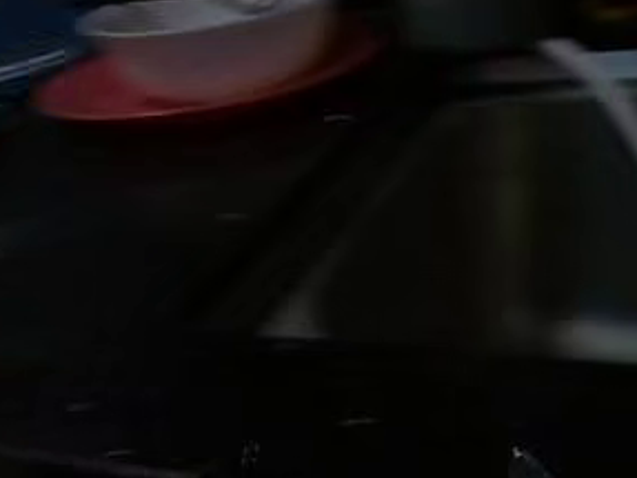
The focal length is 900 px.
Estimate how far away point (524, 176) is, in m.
0.596
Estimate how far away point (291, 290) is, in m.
0.390
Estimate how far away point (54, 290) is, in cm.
34.8
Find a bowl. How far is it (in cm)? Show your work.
Pixel: (203, 50)
Endpoints: (109, 56), (326, 39)
Size in pixels = sqrt((326 - 109)^2 + (56 - 39)^2) = 218 px
True size ≈ 12.9 cm
Distance from the camera = focal length * true size / size in pixels = 900 * 12.9 / 218 = 53.3 cm
